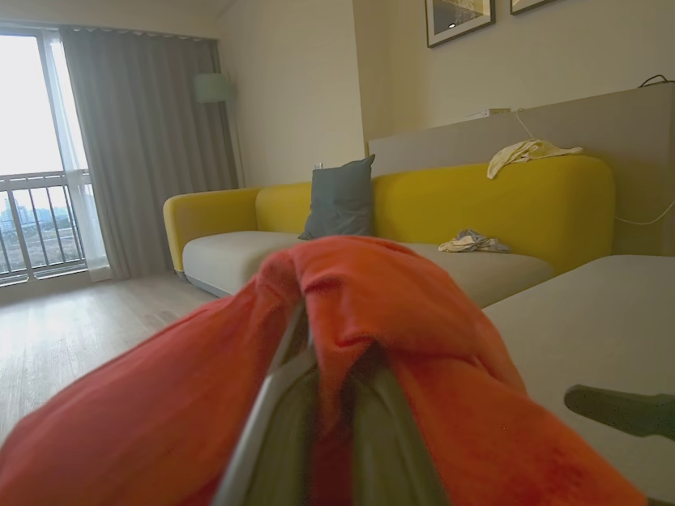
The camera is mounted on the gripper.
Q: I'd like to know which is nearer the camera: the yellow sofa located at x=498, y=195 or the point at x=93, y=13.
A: It's the yellow sofa located at x=498, y=195.
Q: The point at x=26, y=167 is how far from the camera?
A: Estimated at 3.06 metres.
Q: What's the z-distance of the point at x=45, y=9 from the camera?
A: 2.85 metres.
